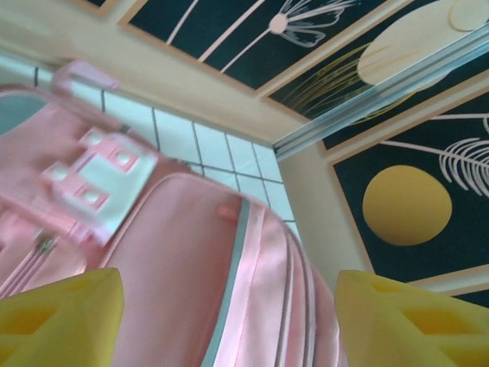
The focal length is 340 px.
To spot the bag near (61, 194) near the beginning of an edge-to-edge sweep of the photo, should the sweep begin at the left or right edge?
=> left
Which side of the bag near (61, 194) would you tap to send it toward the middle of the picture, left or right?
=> left
